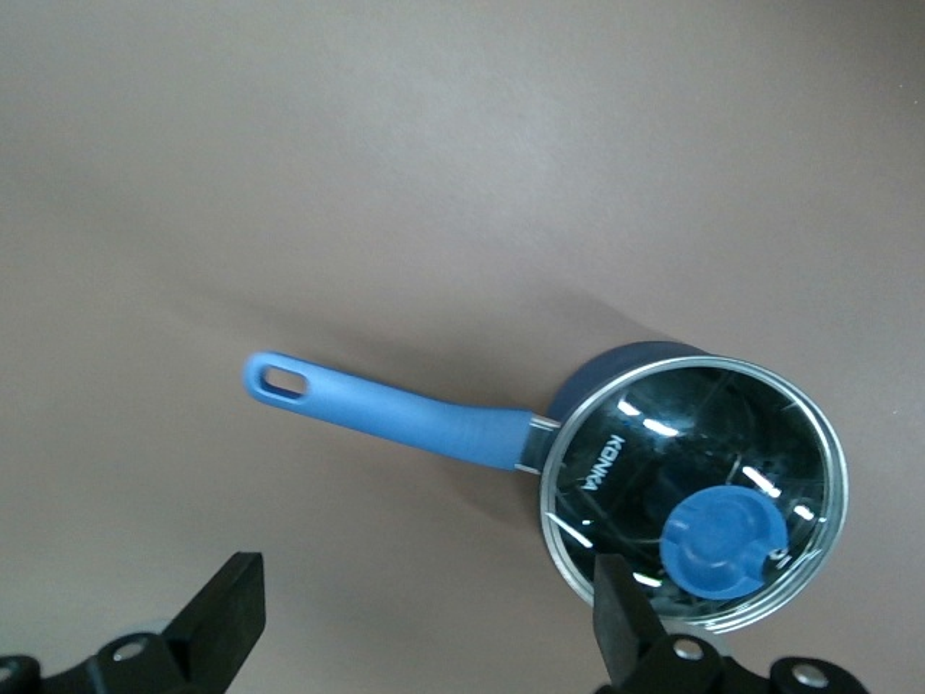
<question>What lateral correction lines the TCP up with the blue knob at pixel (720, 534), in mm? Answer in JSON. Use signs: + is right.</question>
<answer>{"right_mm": 137}</answer>
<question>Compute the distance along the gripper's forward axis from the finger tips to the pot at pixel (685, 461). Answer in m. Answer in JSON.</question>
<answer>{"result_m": 0.148}</answer>
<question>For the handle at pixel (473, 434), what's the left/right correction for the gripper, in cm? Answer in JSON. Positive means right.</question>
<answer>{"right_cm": 1.4}</answer>
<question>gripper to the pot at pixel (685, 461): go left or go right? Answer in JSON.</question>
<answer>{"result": "right"}</answer>
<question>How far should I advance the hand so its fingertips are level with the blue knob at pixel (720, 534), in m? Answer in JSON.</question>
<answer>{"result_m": 0.112}</answer>
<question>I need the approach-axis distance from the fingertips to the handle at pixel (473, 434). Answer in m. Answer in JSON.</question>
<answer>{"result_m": 0.151}</answer>
